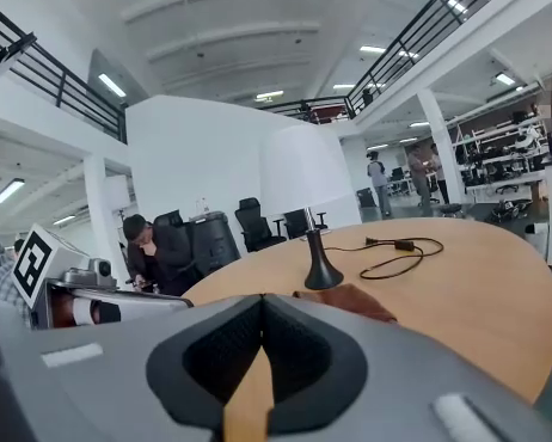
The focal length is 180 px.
| point (128, 141) depth | 2.50 m |
| distance camera to the cloth at pixel (359, 301) | 0.27 m |
| point (415, 293)/point (202, 53) farther from lens | point (202, 53) |
| far object point (385, 100) vs point (233, 115) | point (385, 100) |
